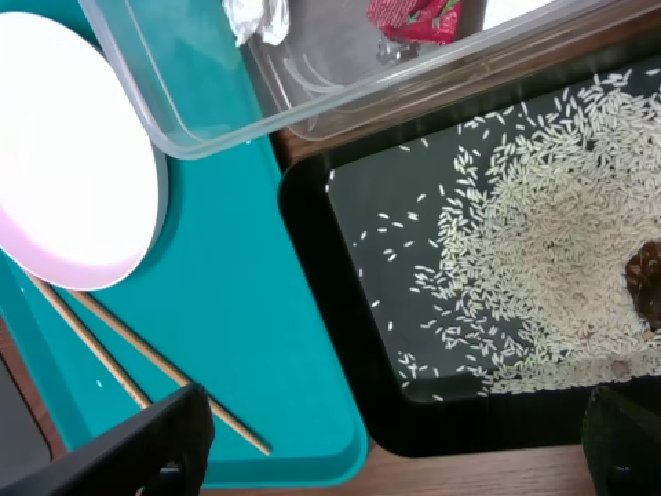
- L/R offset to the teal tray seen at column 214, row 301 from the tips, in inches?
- 5.3 in left
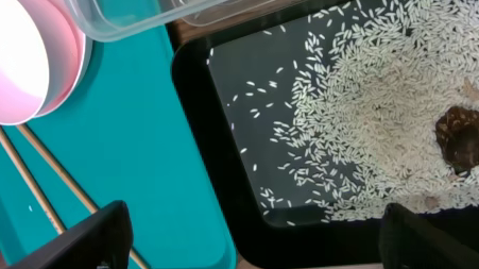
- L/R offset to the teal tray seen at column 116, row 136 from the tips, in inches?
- 5.2 in left
